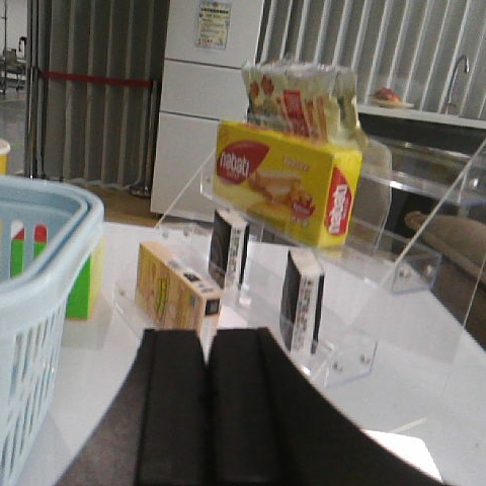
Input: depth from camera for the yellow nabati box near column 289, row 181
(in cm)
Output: 50.0 centimetres.
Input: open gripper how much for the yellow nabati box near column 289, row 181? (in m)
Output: 0.096 metres.
